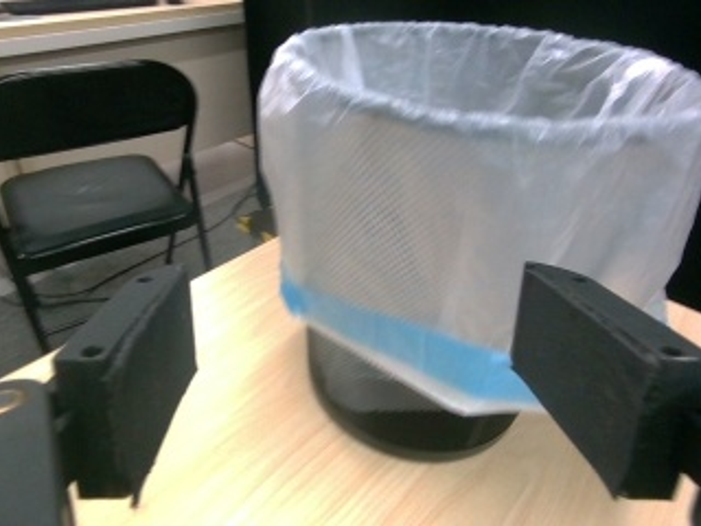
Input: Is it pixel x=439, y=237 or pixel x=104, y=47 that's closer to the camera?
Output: Pixel x=439, y=237.
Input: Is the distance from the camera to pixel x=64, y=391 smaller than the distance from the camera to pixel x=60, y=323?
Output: Yes.
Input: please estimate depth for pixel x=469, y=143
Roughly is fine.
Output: Approximately 204 mm.
